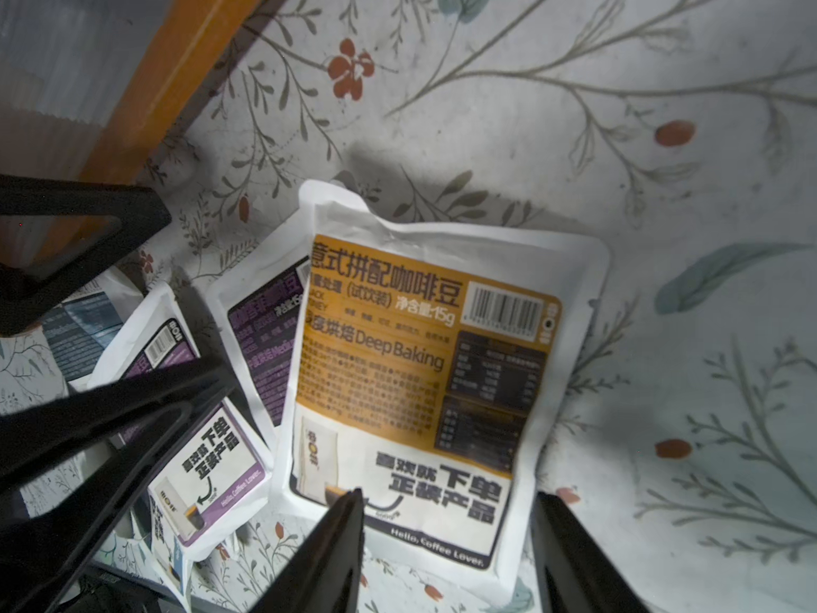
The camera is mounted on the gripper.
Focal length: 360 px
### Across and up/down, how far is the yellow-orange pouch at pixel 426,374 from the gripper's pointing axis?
Left 0.9 centimeters and up 2.4 centimeters.

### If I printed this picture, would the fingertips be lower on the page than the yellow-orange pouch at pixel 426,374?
Yes.

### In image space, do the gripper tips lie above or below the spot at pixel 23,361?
Below.

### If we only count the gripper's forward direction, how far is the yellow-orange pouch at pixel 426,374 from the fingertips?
2.6 centimeters.

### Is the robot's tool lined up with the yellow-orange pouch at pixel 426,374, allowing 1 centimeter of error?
No.

